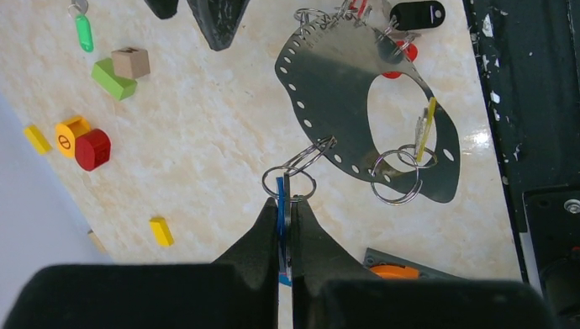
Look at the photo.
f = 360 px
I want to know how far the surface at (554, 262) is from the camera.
0.354 meters, roughly.
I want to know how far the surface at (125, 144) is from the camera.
0.541 meters, roughly.
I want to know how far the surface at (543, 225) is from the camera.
0.346 meters, roughly.
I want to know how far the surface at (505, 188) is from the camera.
0.354 meters, roughly.
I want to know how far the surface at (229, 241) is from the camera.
0.555 meters, roughly.
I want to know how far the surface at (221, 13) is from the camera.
0.169 meters, roughly.
